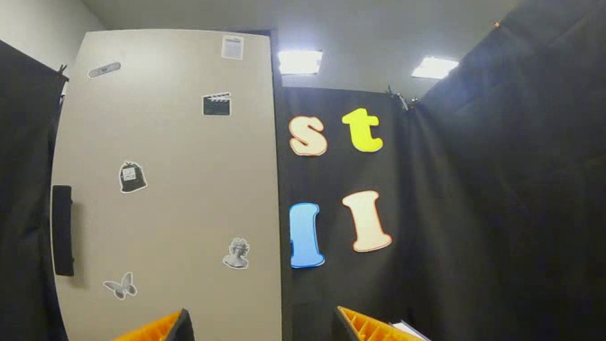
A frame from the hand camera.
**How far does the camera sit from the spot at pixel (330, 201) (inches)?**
47.6 in

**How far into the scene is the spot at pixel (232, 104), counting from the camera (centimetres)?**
47.8 cm

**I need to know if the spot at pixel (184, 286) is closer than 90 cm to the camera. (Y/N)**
Y

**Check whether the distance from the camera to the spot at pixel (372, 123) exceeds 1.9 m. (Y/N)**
N

